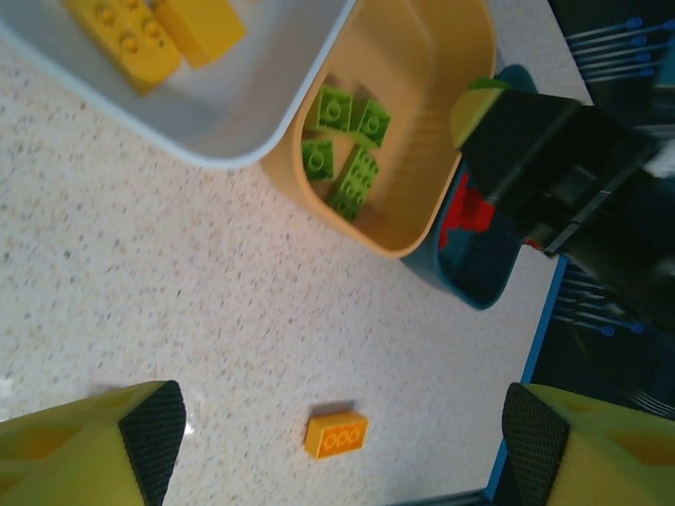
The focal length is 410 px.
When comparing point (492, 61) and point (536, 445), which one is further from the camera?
point (492, 61)

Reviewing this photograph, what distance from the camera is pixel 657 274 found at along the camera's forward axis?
0.169m

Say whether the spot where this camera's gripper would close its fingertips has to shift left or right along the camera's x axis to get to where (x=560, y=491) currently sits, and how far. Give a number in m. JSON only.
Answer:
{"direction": "right", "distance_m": 0.038}

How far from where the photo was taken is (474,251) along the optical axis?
502 millimetres

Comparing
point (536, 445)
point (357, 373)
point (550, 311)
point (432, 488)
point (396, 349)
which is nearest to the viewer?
point (536, 445)

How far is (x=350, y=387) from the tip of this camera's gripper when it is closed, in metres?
0.346

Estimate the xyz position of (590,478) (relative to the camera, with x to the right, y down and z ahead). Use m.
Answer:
(0.039, 0.035, 0.063)

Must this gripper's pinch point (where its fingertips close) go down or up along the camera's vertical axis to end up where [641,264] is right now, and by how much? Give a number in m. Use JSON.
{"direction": "up", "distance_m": 0.029}

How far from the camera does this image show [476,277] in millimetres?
485

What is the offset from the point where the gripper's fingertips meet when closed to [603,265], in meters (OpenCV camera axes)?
(0.120, -0.028, 0.093)

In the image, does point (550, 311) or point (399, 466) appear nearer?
point (399, 466)

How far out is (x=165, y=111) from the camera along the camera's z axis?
0.258 meters

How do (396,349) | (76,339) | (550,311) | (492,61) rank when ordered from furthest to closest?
(550,311), (396,349), (492,61), (76,339)

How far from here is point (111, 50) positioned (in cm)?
21.9

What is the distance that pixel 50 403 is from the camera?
24.5 cm

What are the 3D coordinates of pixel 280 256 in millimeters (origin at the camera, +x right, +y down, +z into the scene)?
(-47, 3, 338)

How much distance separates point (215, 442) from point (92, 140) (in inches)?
9.44

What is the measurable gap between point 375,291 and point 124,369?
0.788 ft

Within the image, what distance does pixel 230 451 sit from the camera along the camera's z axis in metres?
0.338

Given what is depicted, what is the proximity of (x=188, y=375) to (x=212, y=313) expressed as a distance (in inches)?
1.91

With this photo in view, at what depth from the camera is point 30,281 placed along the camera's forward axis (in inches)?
9.00

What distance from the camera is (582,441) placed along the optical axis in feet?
0.213

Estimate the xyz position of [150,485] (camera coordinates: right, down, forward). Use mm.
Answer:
(-36, 45, 78)

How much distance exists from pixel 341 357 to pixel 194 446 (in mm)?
154

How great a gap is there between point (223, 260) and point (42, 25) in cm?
17.0

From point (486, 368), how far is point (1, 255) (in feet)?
1.976

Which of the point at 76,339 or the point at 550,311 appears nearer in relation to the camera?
the point at 76,339
